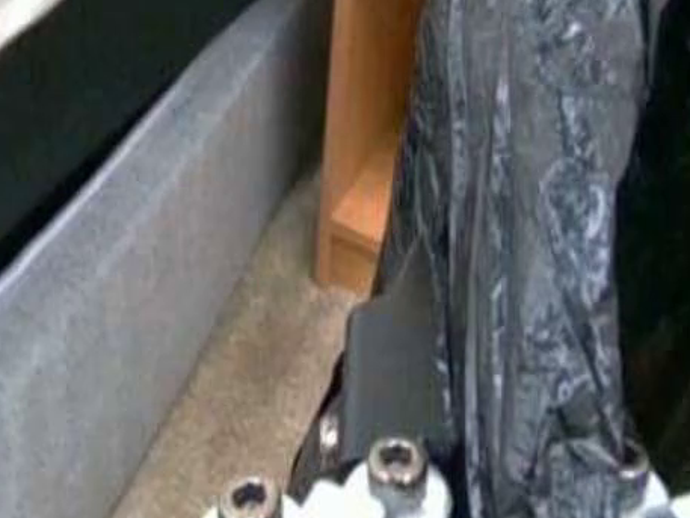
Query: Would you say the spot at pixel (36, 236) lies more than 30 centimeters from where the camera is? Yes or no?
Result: yes
